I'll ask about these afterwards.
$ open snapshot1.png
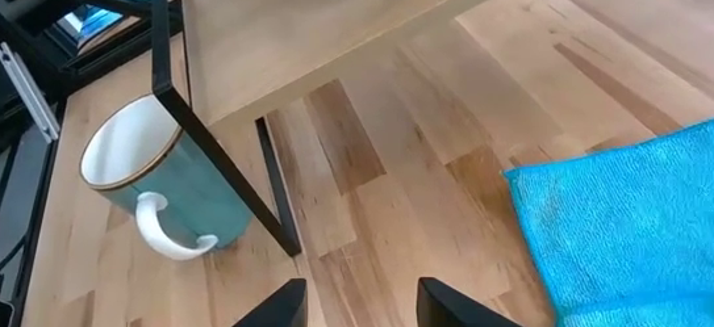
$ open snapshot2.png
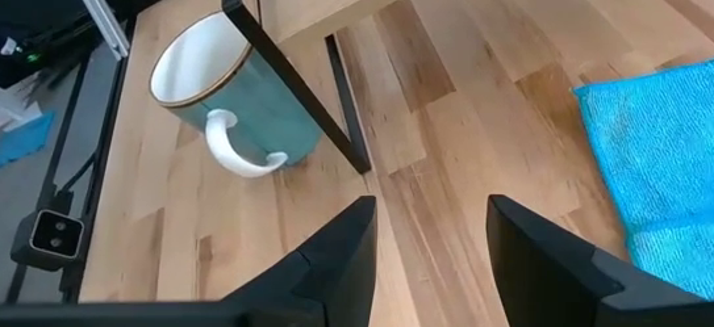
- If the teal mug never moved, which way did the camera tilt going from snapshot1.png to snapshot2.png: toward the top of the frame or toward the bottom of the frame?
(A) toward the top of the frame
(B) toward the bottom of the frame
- (B) toward the bottom of the frame
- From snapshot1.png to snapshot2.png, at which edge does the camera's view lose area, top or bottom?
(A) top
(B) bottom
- (A) top
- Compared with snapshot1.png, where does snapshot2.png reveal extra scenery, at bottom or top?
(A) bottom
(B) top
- (A) bottom
